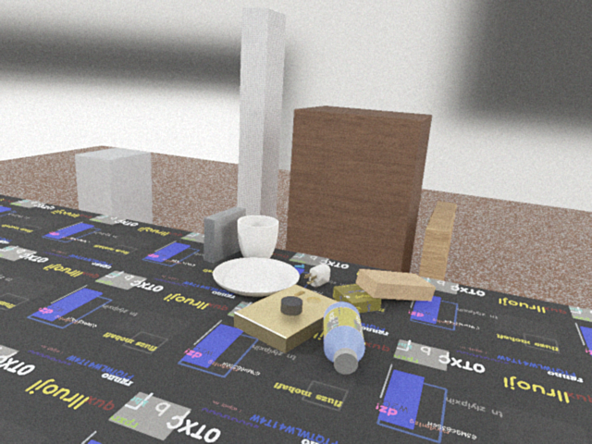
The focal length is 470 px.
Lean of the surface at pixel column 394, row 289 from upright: 0°
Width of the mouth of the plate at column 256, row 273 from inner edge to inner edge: 15.2cm
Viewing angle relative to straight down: 73°
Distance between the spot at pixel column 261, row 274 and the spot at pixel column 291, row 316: 20.2cm
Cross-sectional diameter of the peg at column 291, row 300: 3.3cm
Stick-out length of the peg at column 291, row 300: 1.6cm
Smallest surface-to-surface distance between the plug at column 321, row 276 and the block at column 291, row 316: 3.9cm
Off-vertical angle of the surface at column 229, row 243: 0°
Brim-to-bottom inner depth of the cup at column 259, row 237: 7.5cm
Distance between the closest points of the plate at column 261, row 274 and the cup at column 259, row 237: 1.2cm
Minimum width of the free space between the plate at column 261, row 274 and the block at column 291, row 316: 0.6cm
